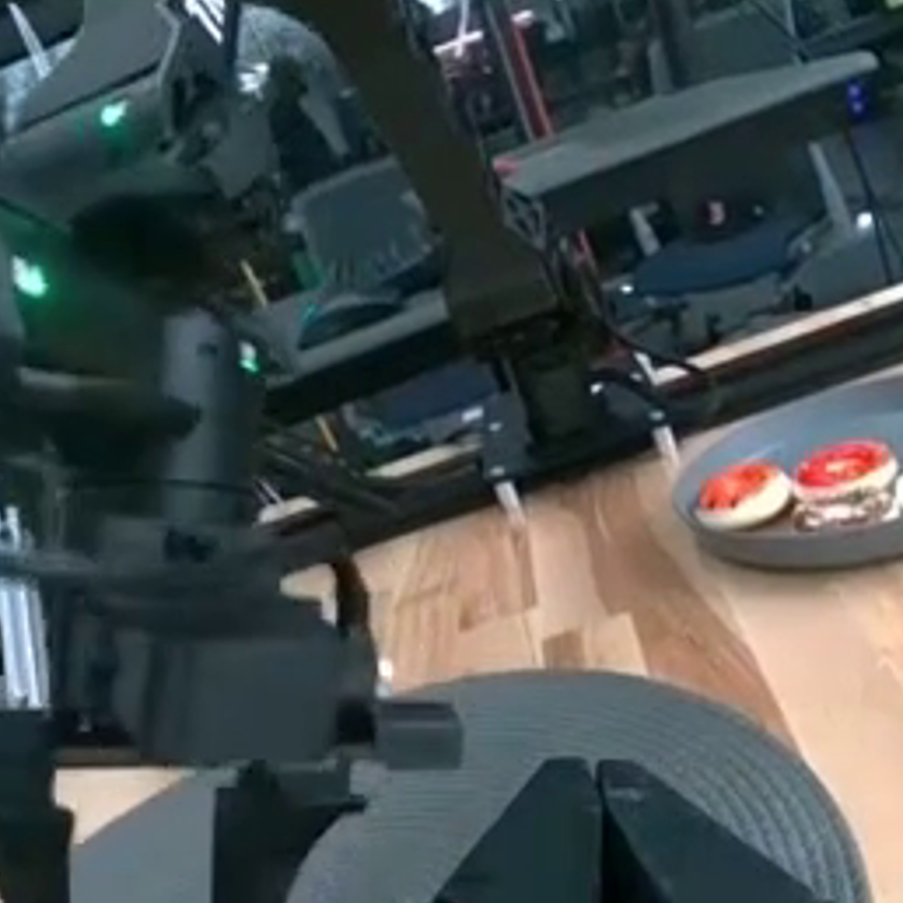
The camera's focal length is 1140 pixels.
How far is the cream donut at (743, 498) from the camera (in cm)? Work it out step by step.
True size ≈ 4.9 cm
Opposite edges: (698, 519), (785, 475)
Size in pixels = √((785 - 698)² + (519 - 475)²) = 97 px
Depth = focal length · true size / size in pixels = 1140 · 4.9 / 97 = 57.6 cm
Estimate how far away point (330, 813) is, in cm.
33.3
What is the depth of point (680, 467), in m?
0.681
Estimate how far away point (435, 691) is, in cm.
52.9
